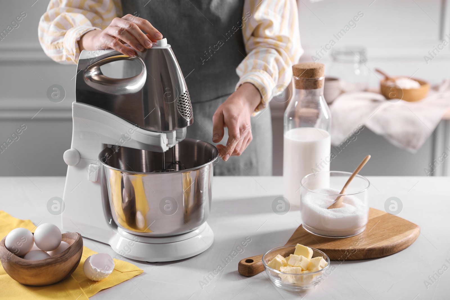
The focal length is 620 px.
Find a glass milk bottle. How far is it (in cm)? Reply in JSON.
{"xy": [306, 130], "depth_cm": 117.9}
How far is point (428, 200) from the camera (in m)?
1.215
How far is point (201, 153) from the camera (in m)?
1.084
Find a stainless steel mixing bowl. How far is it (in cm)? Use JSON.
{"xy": [159, 188], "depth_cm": 95.3}
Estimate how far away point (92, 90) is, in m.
0.992
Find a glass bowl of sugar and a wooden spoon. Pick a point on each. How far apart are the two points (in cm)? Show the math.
Glass bowl of sugar: at (326, 196), depth ~ 106.9 cm
Wooden spoon: at (346, 184), depth ~ 107.4 cm
Offset in the image plane ~ 4.1 cm
Depth offset = 107.4 - 106.9 = 0.5 cm
Distance = sqrt(offset in the image plane**2 + depth offset**2) = sqrt(4.1**2 + 0.5**2) = 4.1 cm
